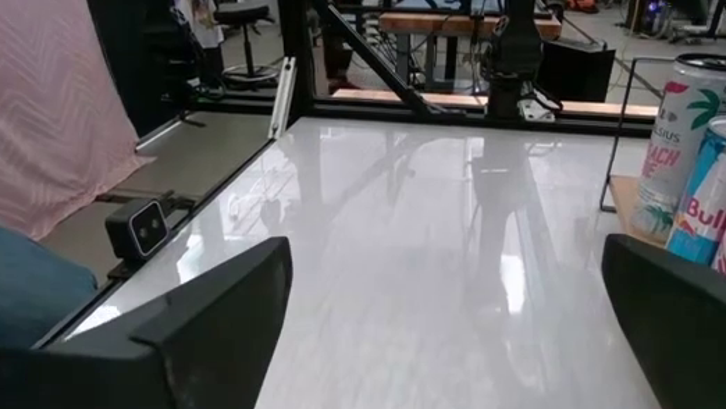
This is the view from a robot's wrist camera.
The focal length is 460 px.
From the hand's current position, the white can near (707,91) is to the right.
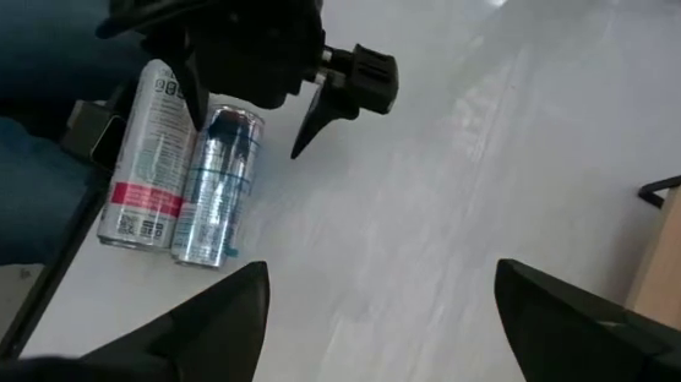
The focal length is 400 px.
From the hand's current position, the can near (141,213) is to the left.
